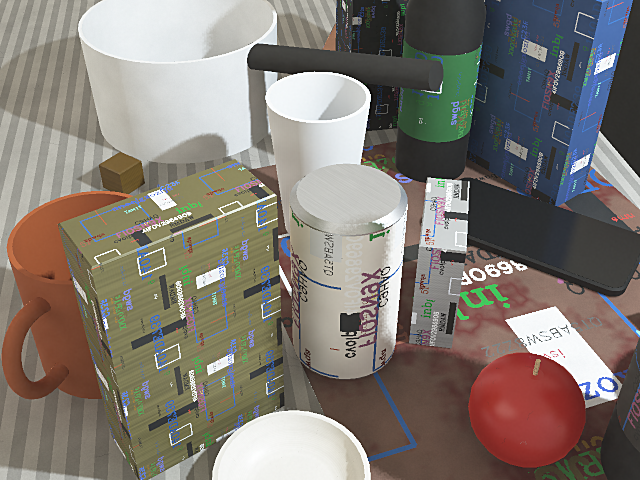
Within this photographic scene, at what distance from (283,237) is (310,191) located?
6.57 inches

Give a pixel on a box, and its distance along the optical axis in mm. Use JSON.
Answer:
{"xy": [181, 312], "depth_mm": 388}

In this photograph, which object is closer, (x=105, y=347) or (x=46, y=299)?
(x=105, y=347)

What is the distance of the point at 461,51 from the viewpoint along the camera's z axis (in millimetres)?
593

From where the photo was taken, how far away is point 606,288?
555 mm

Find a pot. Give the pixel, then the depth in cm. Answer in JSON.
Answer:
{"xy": [207, 89], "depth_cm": 64.8}

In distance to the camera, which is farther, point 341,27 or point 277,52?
point 341,27

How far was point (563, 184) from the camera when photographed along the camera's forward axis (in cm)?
62.7

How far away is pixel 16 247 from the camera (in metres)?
0.462

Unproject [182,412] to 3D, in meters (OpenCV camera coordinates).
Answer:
(-0.074, 0.092, 0.428)

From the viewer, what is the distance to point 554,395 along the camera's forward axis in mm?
418

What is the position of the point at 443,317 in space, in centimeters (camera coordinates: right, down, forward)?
(7.8, 4.9, 50.3)

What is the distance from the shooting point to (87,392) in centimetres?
48.3

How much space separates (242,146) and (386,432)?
32.3cm

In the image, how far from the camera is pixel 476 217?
0.615 metres

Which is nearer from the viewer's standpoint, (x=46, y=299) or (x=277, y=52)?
(x=46, y=299)

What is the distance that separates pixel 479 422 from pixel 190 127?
0.360 meters

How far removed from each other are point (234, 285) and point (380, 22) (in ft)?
1.140

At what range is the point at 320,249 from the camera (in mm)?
433
